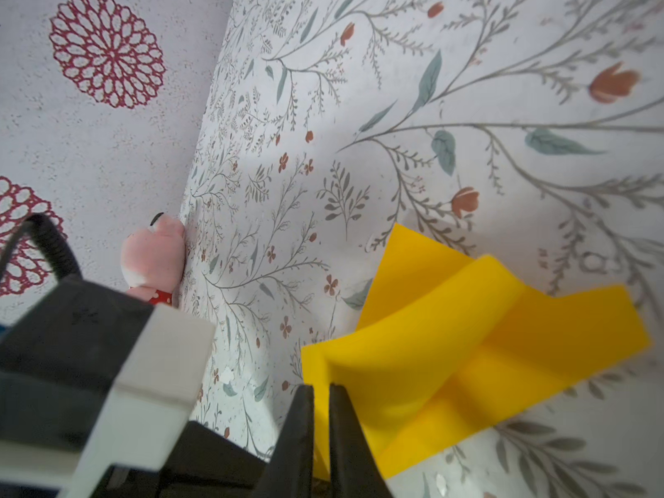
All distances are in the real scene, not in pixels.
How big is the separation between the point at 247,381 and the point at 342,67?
0.798 feet

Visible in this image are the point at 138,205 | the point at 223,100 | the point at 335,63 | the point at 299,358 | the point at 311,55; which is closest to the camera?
the point at 299,358

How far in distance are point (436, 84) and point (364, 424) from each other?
14.8 cm

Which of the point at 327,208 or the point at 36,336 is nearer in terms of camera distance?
the point at 36,336

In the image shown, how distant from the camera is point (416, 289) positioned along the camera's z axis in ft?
0.413

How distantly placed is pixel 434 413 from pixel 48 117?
69.5 cm

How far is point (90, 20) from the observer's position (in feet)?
1.519

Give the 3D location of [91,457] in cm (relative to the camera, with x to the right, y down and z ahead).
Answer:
(-6.0, 4.9, 6.8)

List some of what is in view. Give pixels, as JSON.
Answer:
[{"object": "paper", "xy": [464, 345]}]

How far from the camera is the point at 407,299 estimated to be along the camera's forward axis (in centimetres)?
12.8

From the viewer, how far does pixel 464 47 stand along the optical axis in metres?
0.131

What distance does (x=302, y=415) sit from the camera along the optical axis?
0.078 m

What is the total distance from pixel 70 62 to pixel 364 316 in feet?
2.166

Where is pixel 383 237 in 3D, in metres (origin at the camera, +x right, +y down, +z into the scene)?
(0.027, -0.006, 0.148)

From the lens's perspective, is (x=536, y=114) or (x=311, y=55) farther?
(x=311, y=55)

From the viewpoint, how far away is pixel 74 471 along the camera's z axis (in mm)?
69

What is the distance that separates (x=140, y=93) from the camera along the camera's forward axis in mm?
529

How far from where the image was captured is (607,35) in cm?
9.2
